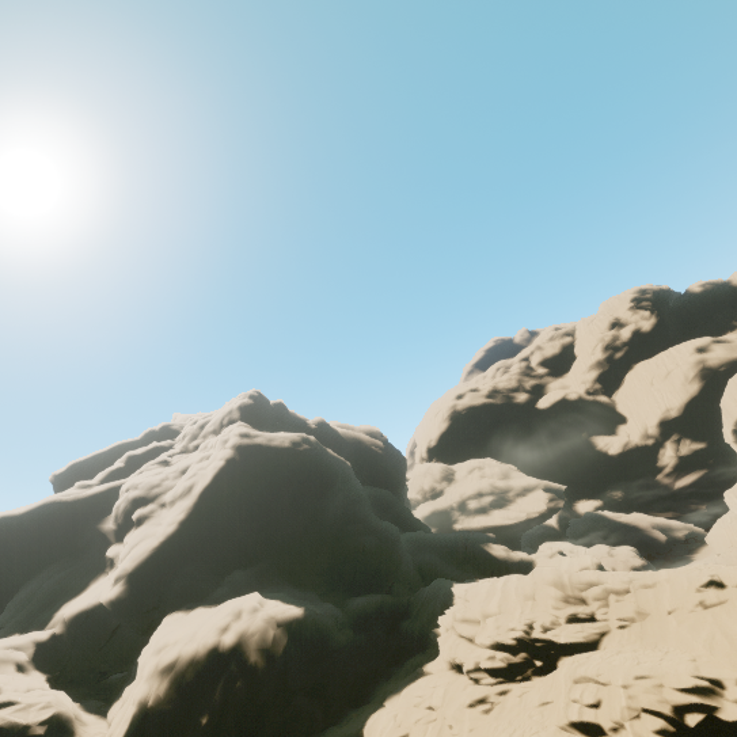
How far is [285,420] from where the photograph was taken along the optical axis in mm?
63135

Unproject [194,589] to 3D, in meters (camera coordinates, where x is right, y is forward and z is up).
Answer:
(-12.01, 29.57, -15.46)

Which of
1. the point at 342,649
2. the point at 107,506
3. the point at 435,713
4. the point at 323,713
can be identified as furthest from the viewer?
the point at 107,506

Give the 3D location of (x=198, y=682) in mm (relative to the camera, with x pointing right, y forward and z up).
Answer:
(-8408, 21036, -15654)

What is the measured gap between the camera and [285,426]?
2204 inches

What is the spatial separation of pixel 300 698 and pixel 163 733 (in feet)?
20.8

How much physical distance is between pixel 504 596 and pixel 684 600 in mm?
8732

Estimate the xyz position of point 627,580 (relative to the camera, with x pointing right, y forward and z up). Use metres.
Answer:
(12.53, 20.52, -10.38)

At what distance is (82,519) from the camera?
134 ft

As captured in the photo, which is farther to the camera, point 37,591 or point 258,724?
point 37,591

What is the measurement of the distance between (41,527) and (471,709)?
136 feet

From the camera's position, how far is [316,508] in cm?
3985

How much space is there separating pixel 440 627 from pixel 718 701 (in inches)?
547

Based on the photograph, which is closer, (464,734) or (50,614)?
(464,734)

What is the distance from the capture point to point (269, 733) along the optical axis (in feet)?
64.5

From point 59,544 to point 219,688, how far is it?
2830 cm

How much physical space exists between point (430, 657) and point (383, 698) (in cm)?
340

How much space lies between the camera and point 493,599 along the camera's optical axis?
76.5 ft

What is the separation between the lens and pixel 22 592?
3404 centimetres

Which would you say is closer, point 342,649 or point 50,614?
point 342,649

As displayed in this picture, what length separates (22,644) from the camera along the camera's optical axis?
2617cm

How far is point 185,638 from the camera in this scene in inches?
911

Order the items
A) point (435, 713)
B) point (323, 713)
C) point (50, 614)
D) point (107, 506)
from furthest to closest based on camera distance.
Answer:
point (107, 506) > point (50, 614) > point (323, 713) > point (435, 713)
